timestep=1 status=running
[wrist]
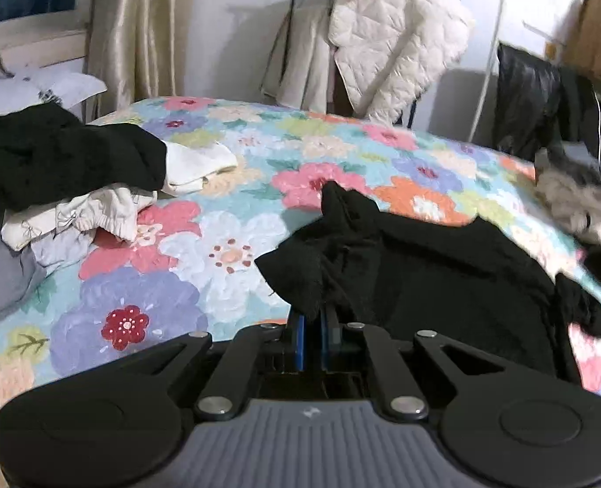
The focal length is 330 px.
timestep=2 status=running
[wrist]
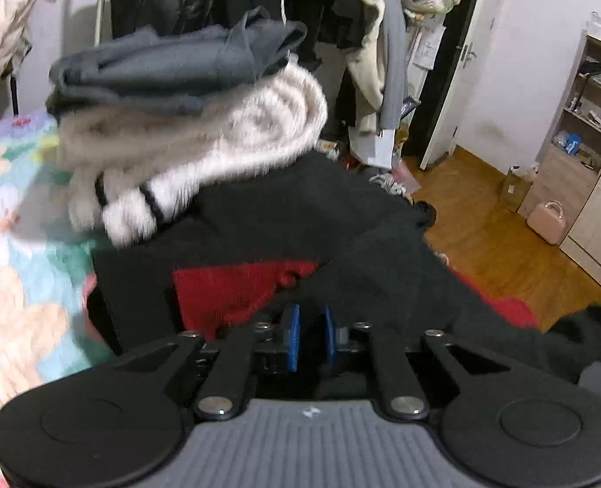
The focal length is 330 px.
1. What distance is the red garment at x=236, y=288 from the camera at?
16.6 cm
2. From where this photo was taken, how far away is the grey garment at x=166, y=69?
18.5 cm
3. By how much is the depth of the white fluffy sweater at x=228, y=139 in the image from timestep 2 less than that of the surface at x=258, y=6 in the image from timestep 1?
95.9 cm
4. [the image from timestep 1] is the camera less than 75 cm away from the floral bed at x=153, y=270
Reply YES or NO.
YES
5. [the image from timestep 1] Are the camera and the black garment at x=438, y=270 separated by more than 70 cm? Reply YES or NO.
NO
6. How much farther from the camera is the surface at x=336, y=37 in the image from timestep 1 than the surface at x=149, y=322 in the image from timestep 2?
76.8 cm
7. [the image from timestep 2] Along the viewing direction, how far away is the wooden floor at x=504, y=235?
180.1 cm
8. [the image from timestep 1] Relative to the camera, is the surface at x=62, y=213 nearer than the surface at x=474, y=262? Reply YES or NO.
YES
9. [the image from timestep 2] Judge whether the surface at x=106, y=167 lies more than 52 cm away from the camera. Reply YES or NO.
NO
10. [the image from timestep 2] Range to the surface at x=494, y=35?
197.0 cm
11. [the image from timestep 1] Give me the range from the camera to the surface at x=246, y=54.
133.8 cm
